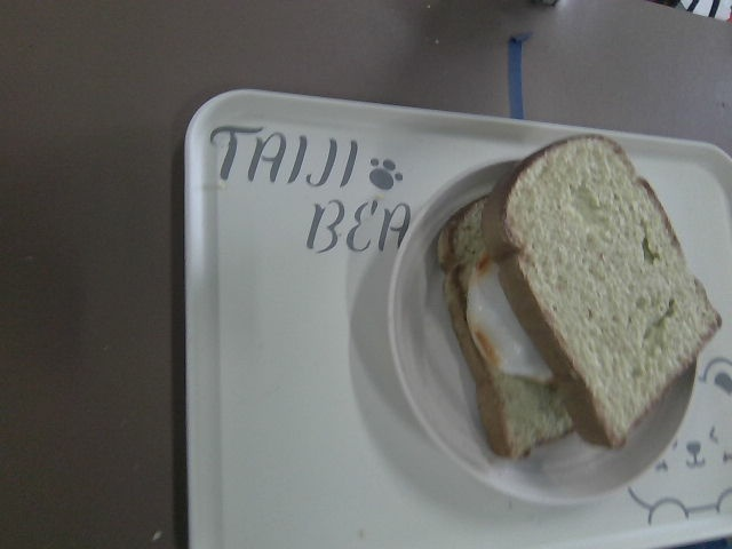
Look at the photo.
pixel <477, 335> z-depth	27.7 centimetres.
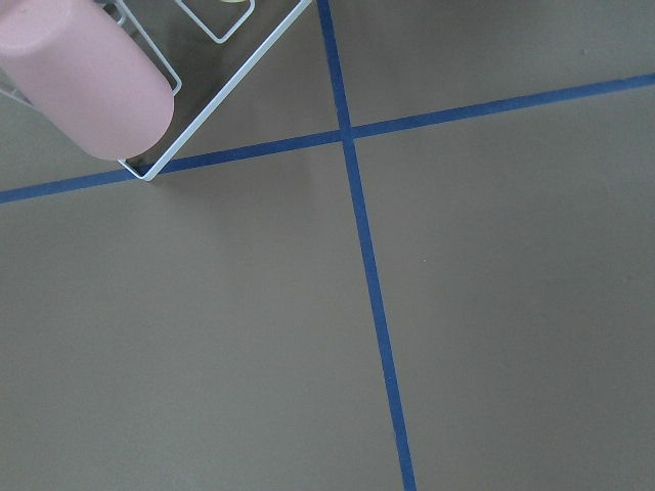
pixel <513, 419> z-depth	39.4 centimetres.
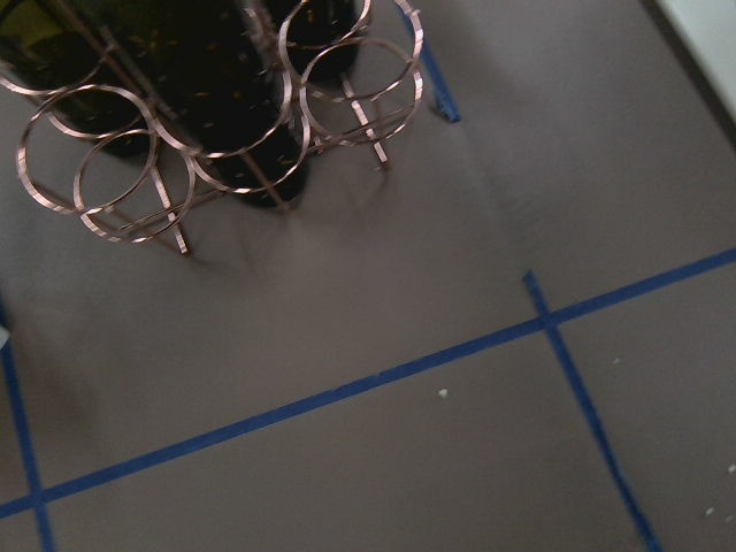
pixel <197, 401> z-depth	39.9 centimetres.
